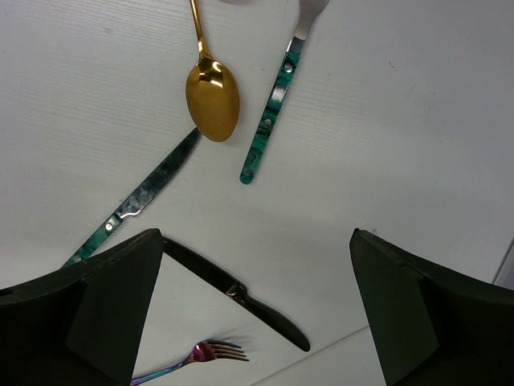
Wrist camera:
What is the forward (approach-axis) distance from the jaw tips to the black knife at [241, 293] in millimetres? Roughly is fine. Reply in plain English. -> The approach-axis offset between the TCP and the black knife at [241, 293] is 49 millimetres.
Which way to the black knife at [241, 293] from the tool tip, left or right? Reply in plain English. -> With the gripper as reference, the black knife at [241, 293] sits to the left.
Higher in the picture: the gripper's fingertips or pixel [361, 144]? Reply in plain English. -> In the picture, pixel [361, 144] appears higher than the gripper's fingertips.
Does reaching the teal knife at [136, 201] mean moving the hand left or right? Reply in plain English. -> In this image, the teal knife at [136, 201] sits on the gripper's left.
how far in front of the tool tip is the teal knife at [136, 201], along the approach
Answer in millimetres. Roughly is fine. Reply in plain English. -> In the gripper's forward direction, the gap from the tips to the teal knife at [136, 201] measures 100 millimetres.
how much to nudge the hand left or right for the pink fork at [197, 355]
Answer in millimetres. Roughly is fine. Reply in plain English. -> For the fingers to line up with the pink fork at [197, 355], the hand should shift 62 millimetres left.
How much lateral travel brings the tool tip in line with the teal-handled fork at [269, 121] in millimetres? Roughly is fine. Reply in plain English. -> The horizontal offset in the image from the tool tip to the teal-handled fork at [269, 121] is 12 millimetres right.
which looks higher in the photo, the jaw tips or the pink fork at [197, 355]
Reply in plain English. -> The jaw tips are higher in the photo.
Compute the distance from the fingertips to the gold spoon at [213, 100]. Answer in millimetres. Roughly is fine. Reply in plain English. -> Straight-line range from the fingertips to the gold spoon at [213, 100]: 137 millimetres.
